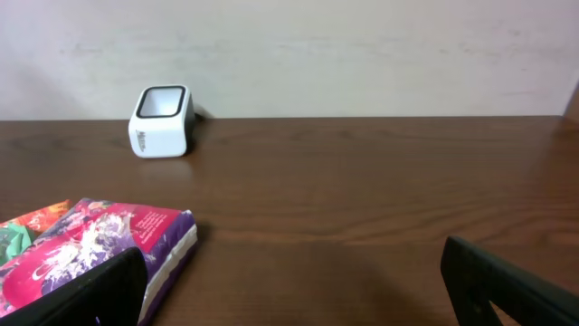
What is the projected distance from the fingertips to the purple packet along the approach direction, in centimeters? Number only.
10.8
Tell me whether the white barcode scanner sits left of the fingers.
yes
lateral delta fingertips to the purple packet
Give it in centimeters.
left 14.7
gripper pushed 17cm where it points... still short of the white barcode scanner?
yes
